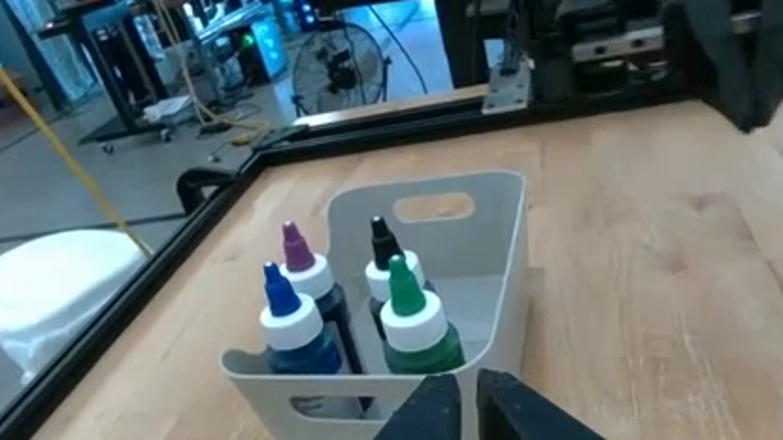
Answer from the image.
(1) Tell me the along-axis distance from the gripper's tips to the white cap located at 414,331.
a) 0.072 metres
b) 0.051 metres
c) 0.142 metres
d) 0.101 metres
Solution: c) 0.142 metres
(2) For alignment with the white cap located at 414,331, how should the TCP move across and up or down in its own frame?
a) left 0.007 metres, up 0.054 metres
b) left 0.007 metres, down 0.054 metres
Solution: b) left 0.007 metres, down 0.054 metres
